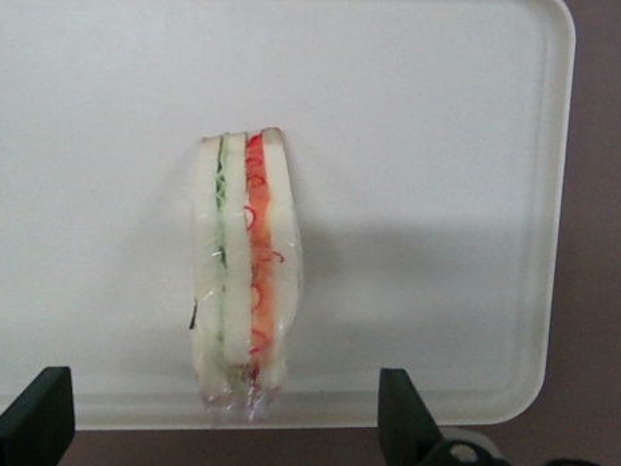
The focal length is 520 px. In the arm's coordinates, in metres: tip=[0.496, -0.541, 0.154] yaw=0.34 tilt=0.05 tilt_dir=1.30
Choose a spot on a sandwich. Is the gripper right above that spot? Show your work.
Sandwich: pixel (241, 269)
Going straight down, the gripper lands at: (236, 303)
Offset right in the picture ≈ 0.003 m
Offset up in the picture ≈ 0.015 m
Picture right, in the arm's axes = (cos(yaw), sin(yaw)) = (cos(0.34), sin(0.34)) = (0.943, 0.333)
Picture up, in the arm's axes = (-sin(yaw), cos(yaw)) = (-0.333, 0.943)
Move = offset right * picture right + offset up * picture up = 0.003 * (0.943, 0.333) + 0.015 * (-0.333, 0.943) = (-0.002, 0.015) m
Goal = tip + move = (0.496, -0.541) + (-0.002, 0.015) = (0.494, -0.526) m
Length of the move = sqrt((-0.002)^2 + 0.015^2) = 0.015 m
Lined up (within 0.02 m)? 0.015 < 0.02, so yes
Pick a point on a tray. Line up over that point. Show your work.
Tray: pixel (39, 149)
Going straight down, the gripper lands at: (236, 303)
Offset right in the picture ≈ -0.113 m
Offset up in the picture ≈ 0.070 m
Picture right, in the arm's axes = (cos(yaw), sin(yaw)) = (cos(0.34), sin(0.34)) = (0.943, 0.333)
Picture up, in the arm's axes = (-sin(yaw), cos(yaw)) = (-0.333, 0.943)
Move = offset right * picture right + offset up * picture up = -0.113 * (0.943, 0.333) + 0.070 * (-0.333, 0.943) = (-0.130, 0.028) m
Goal = tip + move = (0.496, -0.541) + (-0.130, 0.028) = (0.366, -0.513) m
Length of the move = sqrt((-0.130)^2 + 0.028^2) = 0.133 m
Already lined up (within 0.02 m)? 0.133 >= 0.02, so no
